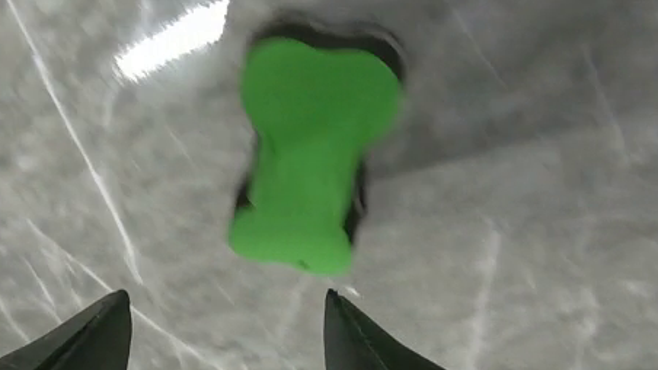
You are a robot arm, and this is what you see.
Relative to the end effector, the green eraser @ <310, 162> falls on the right.
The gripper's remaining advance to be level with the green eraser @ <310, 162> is 2 cm.
